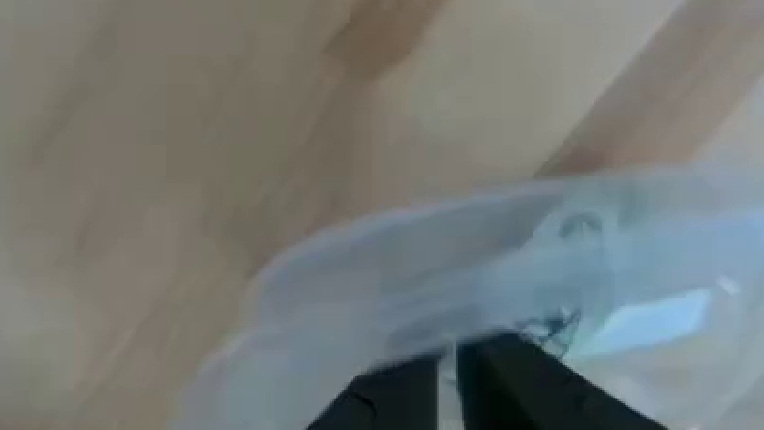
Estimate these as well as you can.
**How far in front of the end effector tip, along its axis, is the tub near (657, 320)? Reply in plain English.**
It's 3.7 cm.

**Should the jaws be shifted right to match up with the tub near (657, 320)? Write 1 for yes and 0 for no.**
1

